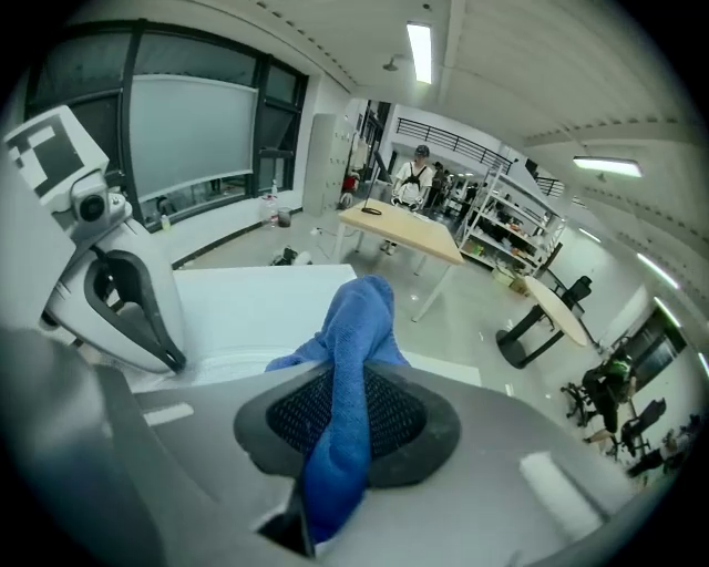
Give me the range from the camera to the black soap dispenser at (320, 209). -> There isn't a black soap dispenser in this view.
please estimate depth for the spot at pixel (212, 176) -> around 1.50 m
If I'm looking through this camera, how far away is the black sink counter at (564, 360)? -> I can't see the black sink counter here.
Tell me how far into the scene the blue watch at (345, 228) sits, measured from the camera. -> I can't see the blue watch here.
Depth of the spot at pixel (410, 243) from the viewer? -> around 1.13 m
